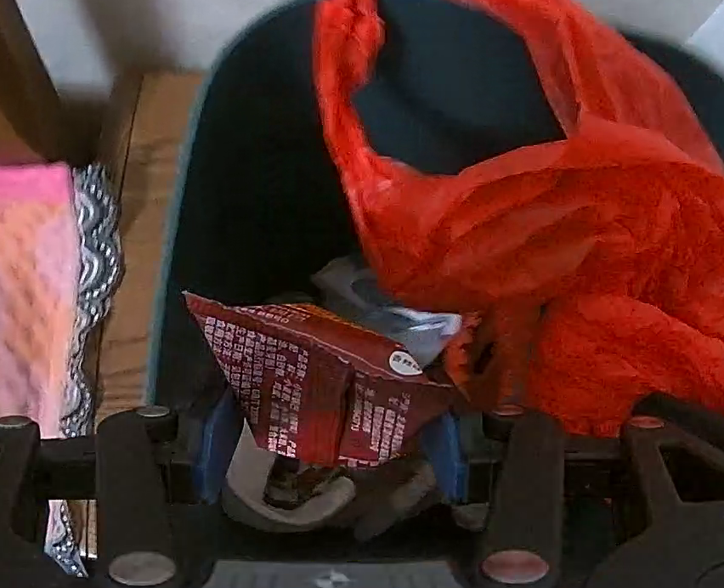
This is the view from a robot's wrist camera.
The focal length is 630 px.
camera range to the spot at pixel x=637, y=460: 8cm
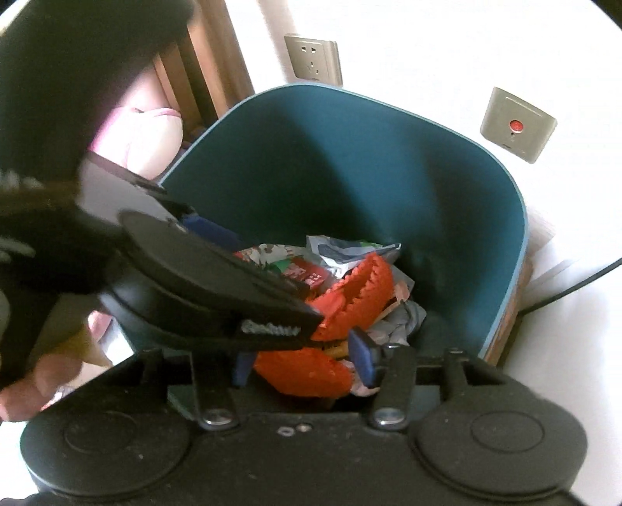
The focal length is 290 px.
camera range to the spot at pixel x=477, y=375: 7cm
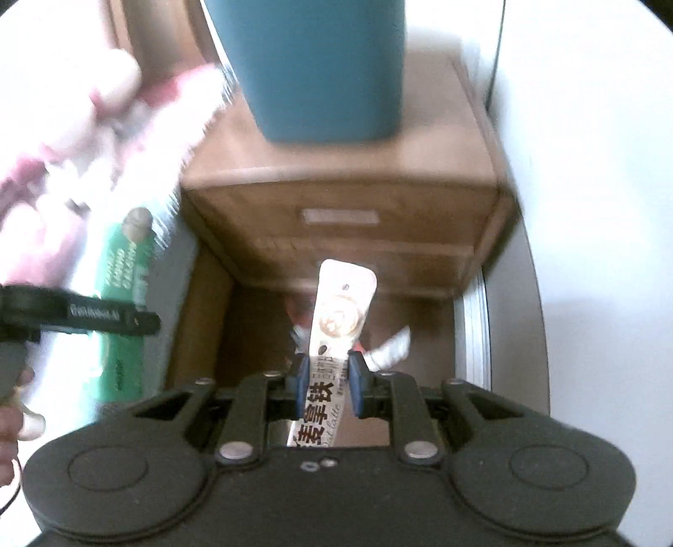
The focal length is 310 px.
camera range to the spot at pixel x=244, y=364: 75cm
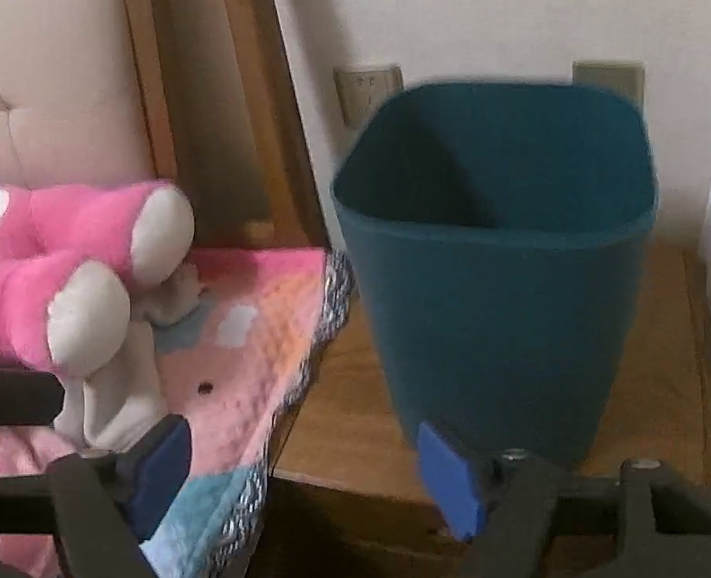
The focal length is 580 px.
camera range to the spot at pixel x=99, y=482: 8cm
